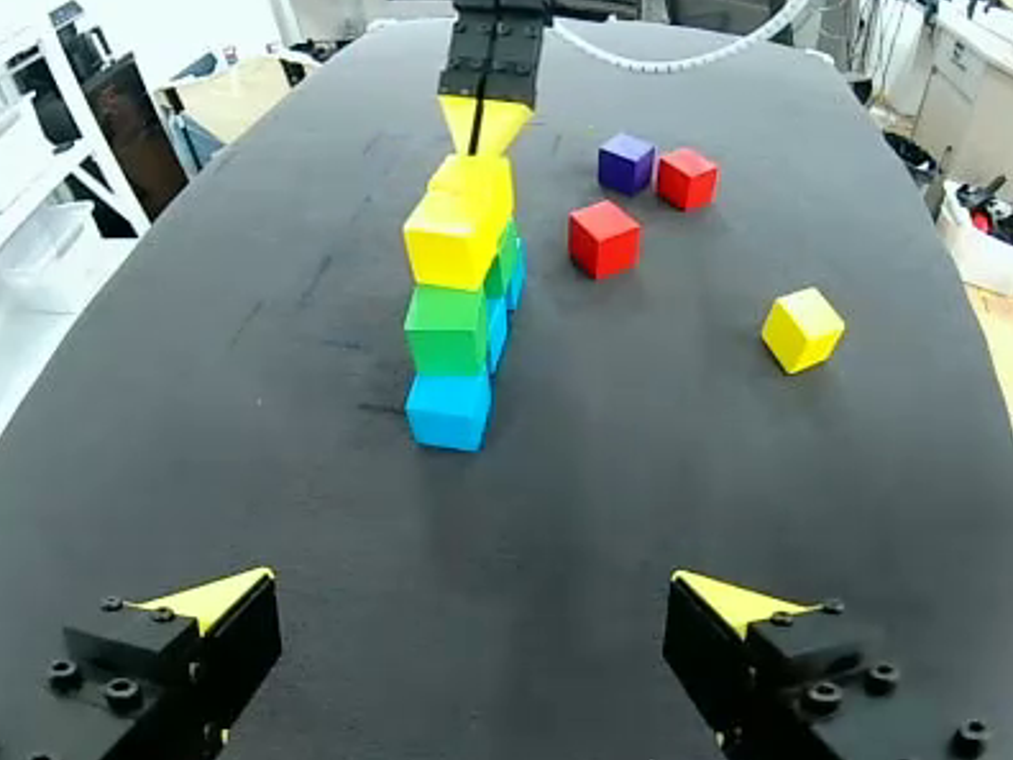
(1) Planning a pinch grasp on the green cube at pixel [448, 321]: how wide is it? Report lengths in centimeters. A rough figure will do. Format: JSON
Solution: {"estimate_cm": 3}
(2) 6.9 cm: is the blue cube at pixel [448, 408] wider than that? Format: JSON
Solution: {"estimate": false}
(3) From the blue cube at pixel [448, 408], how far is the yellow cube at pixel [799, 331]? Report lengths in centimeters. A rough figure will do. Format: JSON
Solution: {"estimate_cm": 18}
(4) The purple cube at pixel [625, 154] — depth? Report lengths in centimeters. A rough figure will do. Format: JSON
Solution: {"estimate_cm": 34}
